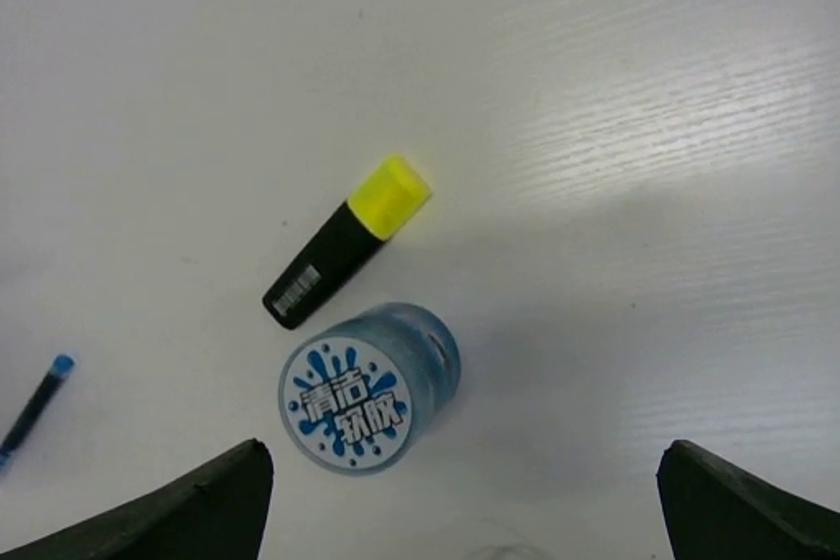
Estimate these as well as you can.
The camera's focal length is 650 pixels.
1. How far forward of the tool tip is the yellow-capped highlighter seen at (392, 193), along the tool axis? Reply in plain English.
Roughly 17 cm ahead of the tips.
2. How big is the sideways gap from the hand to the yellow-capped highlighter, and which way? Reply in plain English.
My estimate is 3 cm left.
